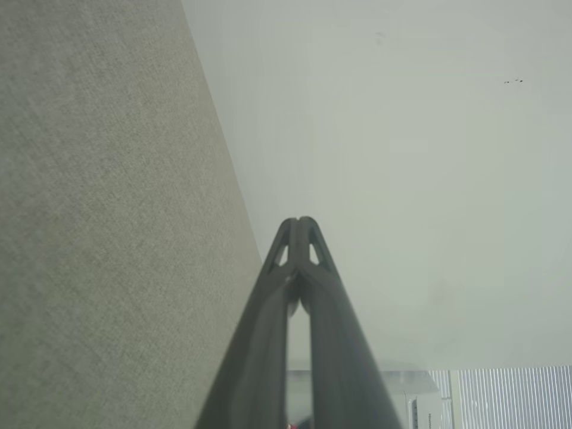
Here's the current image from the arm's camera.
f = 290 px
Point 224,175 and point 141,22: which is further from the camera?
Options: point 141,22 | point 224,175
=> point 224,175
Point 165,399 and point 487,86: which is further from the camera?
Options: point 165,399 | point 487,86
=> point 487,86
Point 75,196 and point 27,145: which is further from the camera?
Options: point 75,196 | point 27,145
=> point 75,196
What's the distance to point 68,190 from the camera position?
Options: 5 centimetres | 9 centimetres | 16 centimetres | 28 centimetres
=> 16 centimetres
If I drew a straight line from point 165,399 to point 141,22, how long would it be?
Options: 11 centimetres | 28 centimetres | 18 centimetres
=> 28 centimetres
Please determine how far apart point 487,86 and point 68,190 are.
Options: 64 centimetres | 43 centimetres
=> 64 centimetres
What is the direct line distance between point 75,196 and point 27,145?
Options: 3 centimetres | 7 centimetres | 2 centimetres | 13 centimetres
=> 3 centimetres
